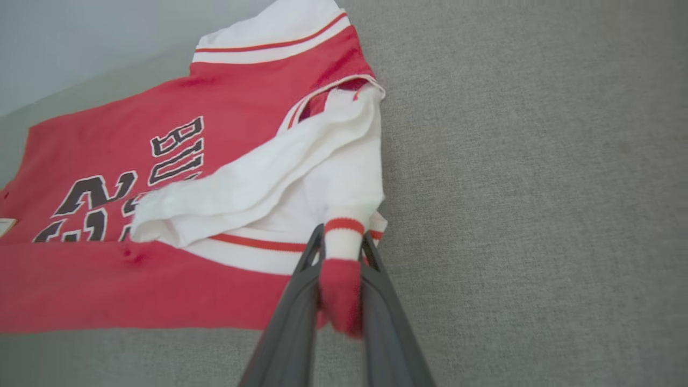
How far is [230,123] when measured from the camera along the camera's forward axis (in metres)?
0.209

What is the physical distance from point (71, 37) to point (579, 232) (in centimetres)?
83.4

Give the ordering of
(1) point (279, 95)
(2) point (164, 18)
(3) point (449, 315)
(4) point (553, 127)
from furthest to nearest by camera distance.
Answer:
(2) point (164, 18) → (1) point (279, 95) → (4) point (553, 127) → (3) point (449, 315)

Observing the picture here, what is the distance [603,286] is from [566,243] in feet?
0.092

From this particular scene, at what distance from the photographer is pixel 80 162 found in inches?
9.47

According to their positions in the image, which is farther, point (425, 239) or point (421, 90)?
point (421, 90)

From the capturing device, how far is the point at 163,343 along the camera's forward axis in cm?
19.0

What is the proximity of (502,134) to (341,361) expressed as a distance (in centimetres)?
17.8

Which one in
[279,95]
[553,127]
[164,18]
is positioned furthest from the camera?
[164,18]

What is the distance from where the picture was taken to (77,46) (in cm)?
51.9

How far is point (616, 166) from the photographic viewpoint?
6.15 inches

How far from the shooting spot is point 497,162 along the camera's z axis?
6.75 inches

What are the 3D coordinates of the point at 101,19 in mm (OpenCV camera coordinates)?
(-447, -324, 466)

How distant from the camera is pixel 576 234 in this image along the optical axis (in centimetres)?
14.9

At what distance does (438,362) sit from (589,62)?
9.02 inches

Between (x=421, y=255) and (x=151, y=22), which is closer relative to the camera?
(x=421, y=255)

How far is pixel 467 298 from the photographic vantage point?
0.151m

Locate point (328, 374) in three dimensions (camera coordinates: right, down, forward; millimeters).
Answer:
(-9, 108, 156)

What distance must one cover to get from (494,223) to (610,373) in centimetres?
9.3

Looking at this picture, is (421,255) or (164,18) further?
(164,18)

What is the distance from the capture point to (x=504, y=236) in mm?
156

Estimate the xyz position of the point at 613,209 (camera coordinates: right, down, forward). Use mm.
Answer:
(158, 10, 149)
